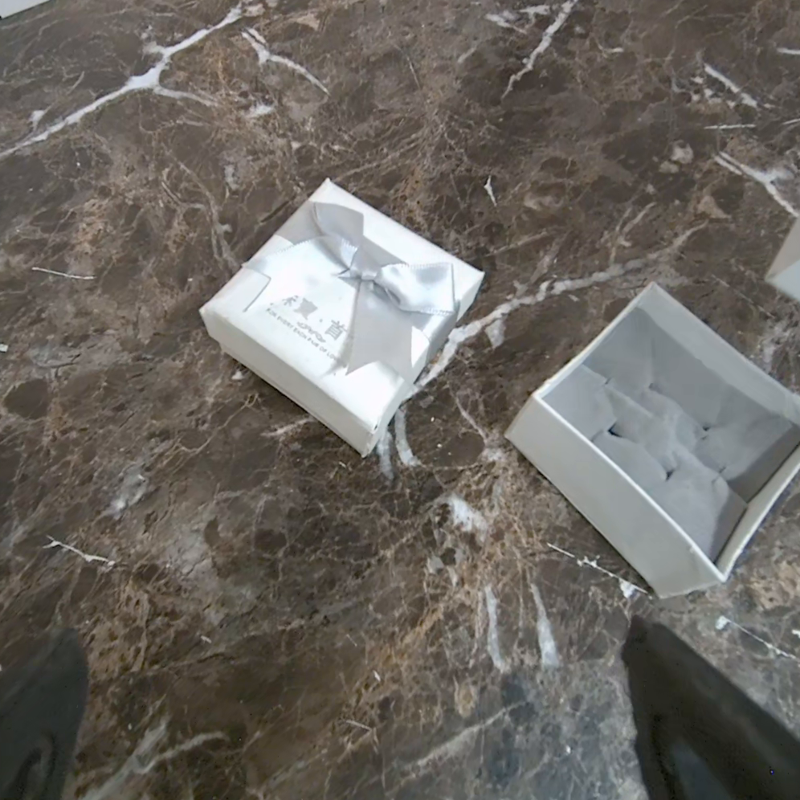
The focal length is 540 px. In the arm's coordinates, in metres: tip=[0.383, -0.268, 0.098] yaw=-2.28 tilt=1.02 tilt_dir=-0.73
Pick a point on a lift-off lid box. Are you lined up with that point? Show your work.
Lift-off lid box: pixel (664, 446)
Going straight down, the gripper lands at: (342, 673)
Error right in the picture ≈ 0.106 m
Error up in the picture ≈ 0.061 m
Picture right, in the arm's axes = (cos(yaw), sin(yaw)) = (cos(-2.28), sin(-2.28)) = (-0.651, -0.759)
Picture up, in the arm's axes = (-sin(yaw), cos(yaw)) = (0.759, -0.651)
Move = error right * picture right + error up * picture up = 0.106 * (-0.651, -0.759) + 0.061 * (0.759, -0.651) = (-0.023, -0.120) m
Target = tip + move = (0.383, -0.268) + (-0.023, -0.120) = (0.360, -0.388) m
Distance to move = sqrt((-0.023)^2 + (-0.120)^2) = 0.122 m
Lined up (within 0.02 m)? 0.122 >= 0.02, so no
